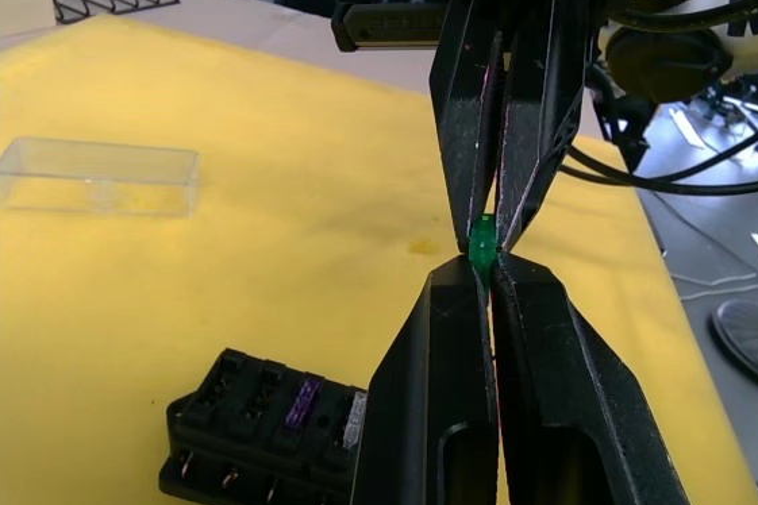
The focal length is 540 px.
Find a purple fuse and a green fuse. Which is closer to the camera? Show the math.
Purple fuse: at (303, 403), depth ≈ 17.8 cm
Green fuse: at (483, 239), depth ≈ 9.2 cm
Comparison: 9.2 < 17.8
Closer to the camera: green fuse
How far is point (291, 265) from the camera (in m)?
0.279
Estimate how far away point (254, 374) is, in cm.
19.1
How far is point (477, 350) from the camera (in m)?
0.068
